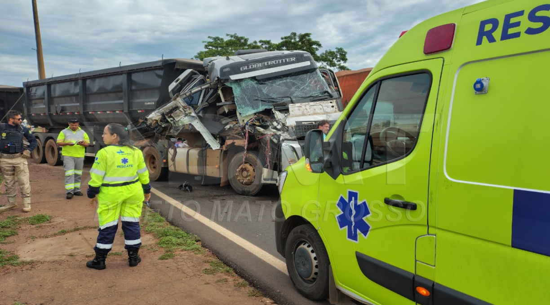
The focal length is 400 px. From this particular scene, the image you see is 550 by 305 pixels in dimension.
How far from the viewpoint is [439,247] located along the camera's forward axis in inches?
83.3

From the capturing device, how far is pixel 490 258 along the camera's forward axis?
6.19 feet

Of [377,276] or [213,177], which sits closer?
[377,276]

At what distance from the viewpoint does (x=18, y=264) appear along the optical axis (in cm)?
411

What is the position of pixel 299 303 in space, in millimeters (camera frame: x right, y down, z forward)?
(205, 1267, 3307)

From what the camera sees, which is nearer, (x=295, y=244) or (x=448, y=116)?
(x=448, y=116)

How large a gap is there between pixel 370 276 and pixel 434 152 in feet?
3.25

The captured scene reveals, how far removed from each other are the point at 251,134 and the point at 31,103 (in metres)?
11.5

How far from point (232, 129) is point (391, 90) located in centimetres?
591

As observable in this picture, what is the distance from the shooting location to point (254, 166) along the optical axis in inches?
310

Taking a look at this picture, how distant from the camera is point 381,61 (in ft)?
8.52

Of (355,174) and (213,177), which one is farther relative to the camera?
(213,177)

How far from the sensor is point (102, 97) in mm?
11570

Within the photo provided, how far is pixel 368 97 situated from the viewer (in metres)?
2.70

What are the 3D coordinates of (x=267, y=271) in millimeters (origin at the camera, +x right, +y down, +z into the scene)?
(-75, 1210, 4016)

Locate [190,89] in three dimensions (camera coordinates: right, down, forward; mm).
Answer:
(-1791, -1352, 8414)

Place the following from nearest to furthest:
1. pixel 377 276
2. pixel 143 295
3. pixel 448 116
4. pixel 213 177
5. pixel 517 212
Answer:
pixel 517 212 → pixel 448 116 → pixel 377 276 → pixel 143 295 → pixel 213 177

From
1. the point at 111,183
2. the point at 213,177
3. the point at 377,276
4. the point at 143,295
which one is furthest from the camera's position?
the point at 213,177

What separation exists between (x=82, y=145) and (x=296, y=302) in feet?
20.9

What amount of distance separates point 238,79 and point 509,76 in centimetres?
652

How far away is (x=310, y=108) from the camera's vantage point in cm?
809

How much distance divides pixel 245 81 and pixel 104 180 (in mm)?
4496

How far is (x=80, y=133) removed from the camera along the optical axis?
795 centimetres
